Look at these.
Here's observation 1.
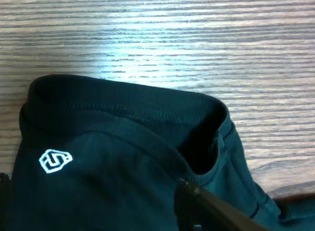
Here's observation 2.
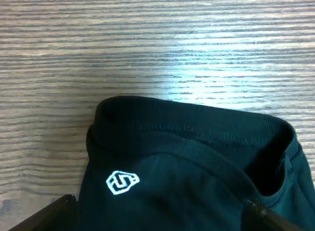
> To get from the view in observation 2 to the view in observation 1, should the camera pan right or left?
Right
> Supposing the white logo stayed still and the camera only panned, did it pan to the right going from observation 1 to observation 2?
No
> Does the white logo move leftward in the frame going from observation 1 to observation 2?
No
